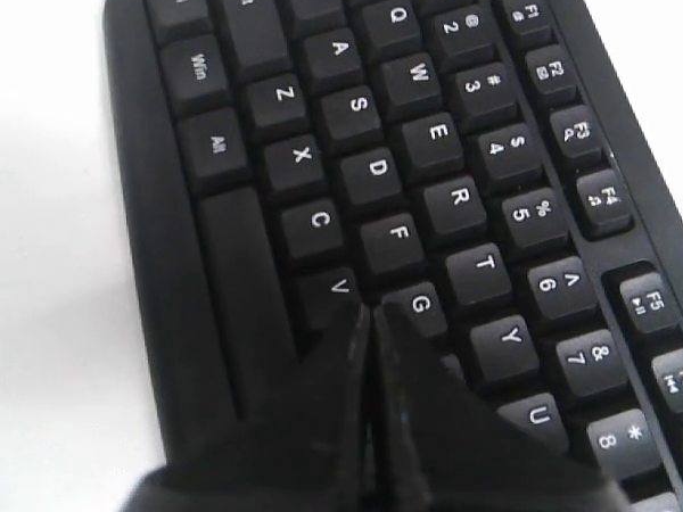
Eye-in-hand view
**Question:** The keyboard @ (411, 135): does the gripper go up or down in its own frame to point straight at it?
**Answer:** It's up in the gripper's frame.

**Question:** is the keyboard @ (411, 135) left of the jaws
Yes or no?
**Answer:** No

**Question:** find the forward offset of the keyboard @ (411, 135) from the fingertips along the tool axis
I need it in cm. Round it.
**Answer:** The keyboard @ (411, 135) is 5 centimeters ahead.

